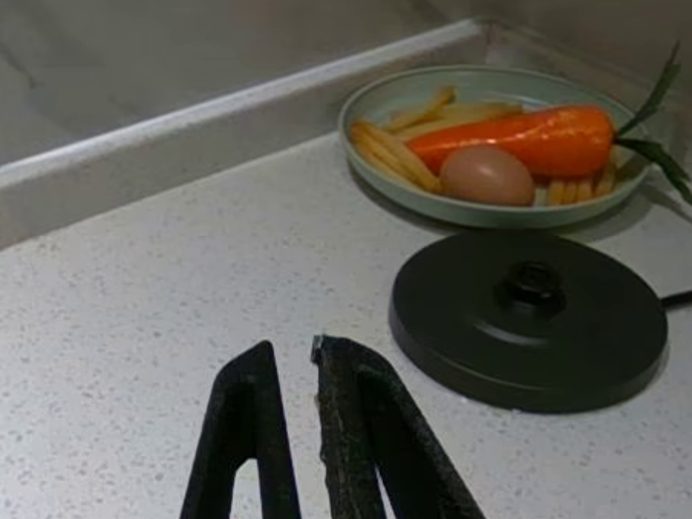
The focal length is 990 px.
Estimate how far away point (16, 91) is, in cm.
55.7
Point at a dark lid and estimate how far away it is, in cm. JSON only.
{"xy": [530, 323], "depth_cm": 51.0}
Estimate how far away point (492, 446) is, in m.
0.462
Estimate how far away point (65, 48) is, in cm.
56.1
